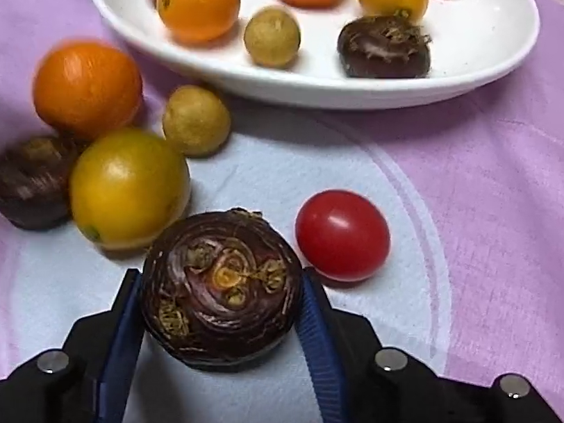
Interpolating halfway from the dark brown fruit @ (220,277) toward the orange @ (85,86), is the new point to the left or right of where you started? Left.
For someone facing the lens head-on, which arm, left or right, would have to reach across their body to touch the white plate @ (482,30)? Right.
Which direction, left or right as seen in the image, should the red tomato @ (343,239) be nudged to get it closer to the orange @ (85,86)? Left.
Is the white plate @ (482,30)'s pixel x-coordinate less than half the image width? No.
If the dark brown fruit @ (220,277) got shoved toward the red tomato @ (343,239), would it move to the right from the camera's view? Yes.
